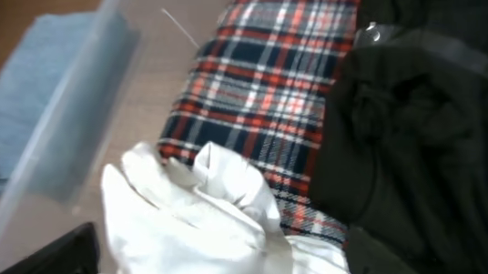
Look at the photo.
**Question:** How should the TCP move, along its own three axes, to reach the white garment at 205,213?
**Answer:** 1.3cm left, 3.5cm down, 5.3cm forward

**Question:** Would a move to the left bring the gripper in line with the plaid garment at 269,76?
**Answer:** No

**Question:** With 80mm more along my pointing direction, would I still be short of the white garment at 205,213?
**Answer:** No

